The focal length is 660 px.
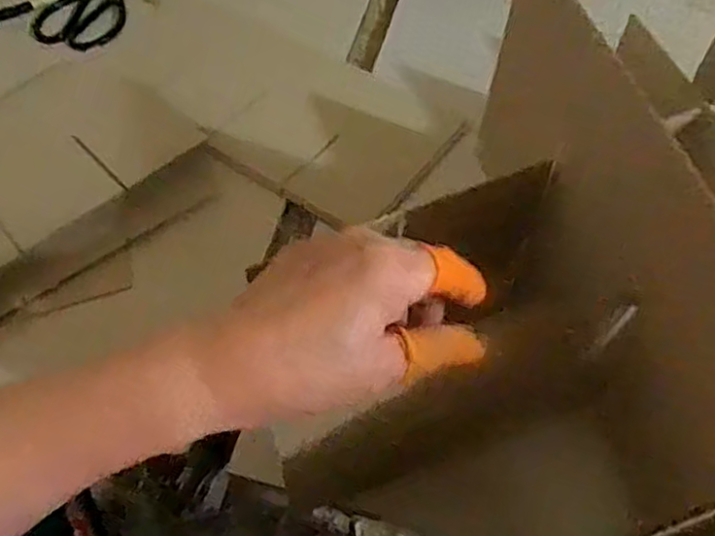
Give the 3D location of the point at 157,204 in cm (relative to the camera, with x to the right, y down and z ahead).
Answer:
(-17.4, -5.5, 55.7)

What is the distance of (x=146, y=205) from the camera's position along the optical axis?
0.551 meters

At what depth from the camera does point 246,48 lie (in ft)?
2.412

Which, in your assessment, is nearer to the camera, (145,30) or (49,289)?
(49,289)

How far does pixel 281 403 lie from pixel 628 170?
24.5 cm

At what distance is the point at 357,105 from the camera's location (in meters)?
0.652

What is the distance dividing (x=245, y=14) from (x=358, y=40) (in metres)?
0.139

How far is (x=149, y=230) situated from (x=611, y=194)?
1.193ft

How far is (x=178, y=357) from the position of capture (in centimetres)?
24.3

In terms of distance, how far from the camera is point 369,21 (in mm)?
747

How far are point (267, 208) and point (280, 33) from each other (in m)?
0.267

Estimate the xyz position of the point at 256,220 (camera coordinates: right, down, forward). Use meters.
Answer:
(-0.093, -0.042, 0.592)

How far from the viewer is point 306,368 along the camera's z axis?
0.249m

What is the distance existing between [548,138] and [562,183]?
28mm

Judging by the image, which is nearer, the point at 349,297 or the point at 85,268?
the point at 349,297

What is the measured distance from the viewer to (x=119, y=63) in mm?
618

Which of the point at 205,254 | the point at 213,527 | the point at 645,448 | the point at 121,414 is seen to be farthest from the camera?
the point at 213,527

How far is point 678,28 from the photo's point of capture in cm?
73.3

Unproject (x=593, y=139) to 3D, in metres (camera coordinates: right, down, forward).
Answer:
(0.129, -0.071, 0.381)

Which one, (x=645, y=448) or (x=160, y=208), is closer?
(x=645, y=448)

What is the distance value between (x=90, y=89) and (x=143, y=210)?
0.151m

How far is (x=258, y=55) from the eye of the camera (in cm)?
73.3

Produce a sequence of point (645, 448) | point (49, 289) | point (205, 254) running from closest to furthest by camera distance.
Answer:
1. point (645, 448)
2. point (49, 289)
3. point (205, 254)
